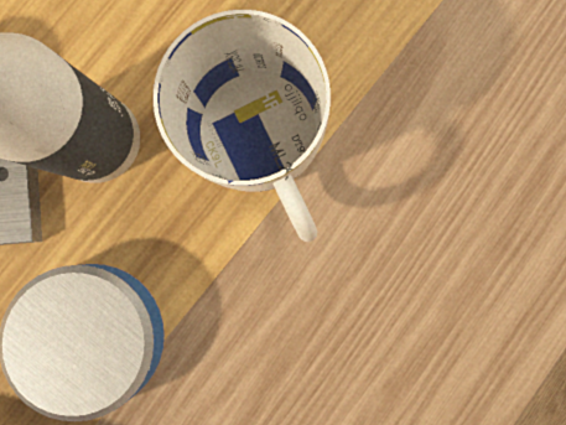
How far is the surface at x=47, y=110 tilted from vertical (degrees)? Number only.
22
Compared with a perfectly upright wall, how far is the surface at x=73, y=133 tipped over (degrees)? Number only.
0
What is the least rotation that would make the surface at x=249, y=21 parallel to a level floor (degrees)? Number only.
89
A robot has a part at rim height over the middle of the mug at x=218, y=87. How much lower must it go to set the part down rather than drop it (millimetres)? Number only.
89
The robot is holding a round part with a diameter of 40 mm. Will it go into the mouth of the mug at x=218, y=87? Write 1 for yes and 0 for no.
1
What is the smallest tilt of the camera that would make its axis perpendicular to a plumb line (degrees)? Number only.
86
